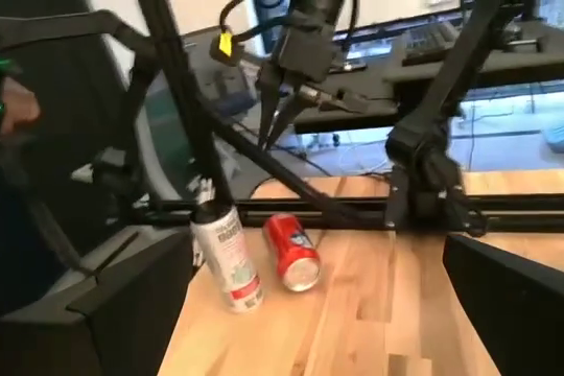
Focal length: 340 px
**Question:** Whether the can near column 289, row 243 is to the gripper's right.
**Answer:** nope

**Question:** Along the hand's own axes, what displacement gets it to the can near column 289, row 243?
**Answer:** 1.9 centimeters to the left, 18.2 centimeters down, 31.8 centimeters forward

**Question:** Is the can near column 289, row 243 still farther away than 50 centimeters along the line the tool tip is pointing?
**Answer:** nope

